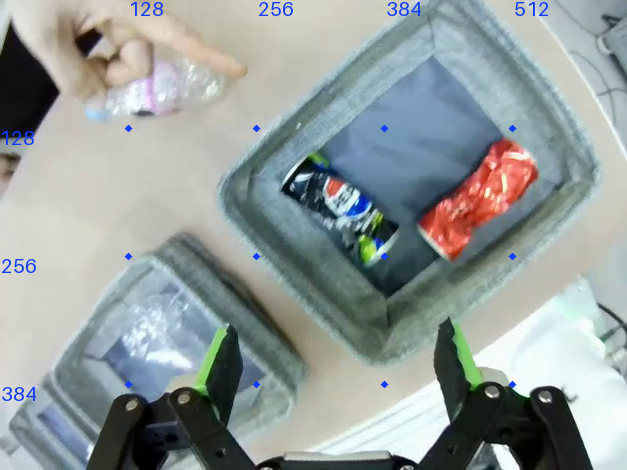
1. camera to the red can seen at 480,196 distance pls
about 29.3 cm
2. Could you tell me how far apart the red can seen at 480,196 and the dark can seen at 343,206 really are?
about 12.4 cm
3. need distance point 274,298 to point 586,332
about 47.2 cm
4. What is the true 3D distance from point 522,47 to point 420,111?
about 12.0 cm
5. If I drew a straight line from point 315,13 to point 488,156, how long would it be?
about 22.4 cm
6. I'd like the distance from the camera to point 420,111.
about 31.9 cm
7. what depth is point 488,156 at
about 29.3 cm
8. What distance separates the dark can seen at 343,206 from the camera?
about 30.8 cm
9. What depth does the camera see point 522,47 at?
about 22.6 cm
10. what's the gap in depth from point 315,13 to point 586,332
about 11.3 cm
